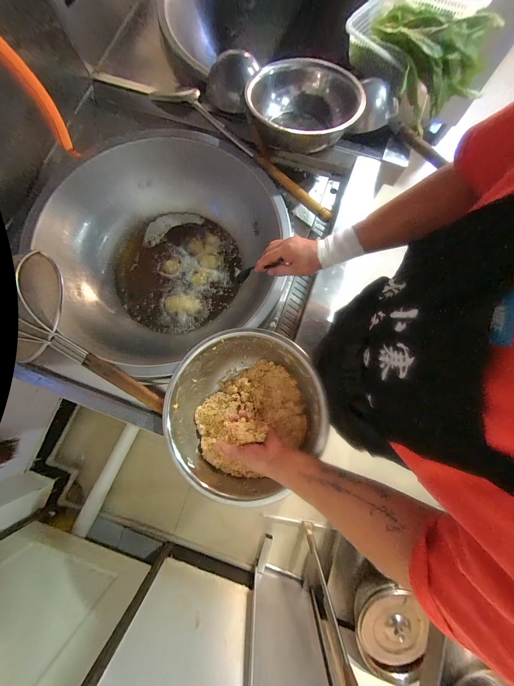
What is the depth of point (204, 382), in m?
0.51
